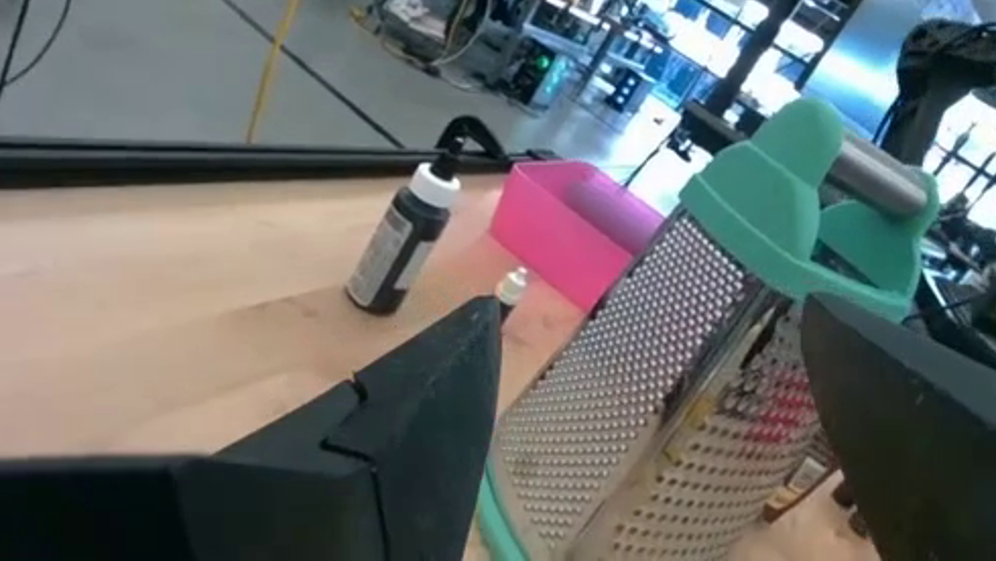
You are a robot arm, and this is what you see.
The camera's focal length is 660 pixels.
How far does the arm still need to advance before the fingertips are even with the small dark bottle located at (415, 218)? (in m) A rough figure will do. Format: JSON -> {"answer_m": 0.26}
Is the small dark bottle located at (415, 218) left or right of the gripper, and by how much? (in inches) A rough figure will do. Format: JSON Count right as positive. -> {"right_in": -4}
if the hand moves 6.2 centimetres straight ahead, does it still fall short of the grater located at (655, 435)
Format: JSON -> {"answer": true}
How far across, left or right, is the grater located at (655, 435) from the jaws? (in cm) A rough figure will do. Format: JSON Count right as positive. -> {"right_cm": 2}
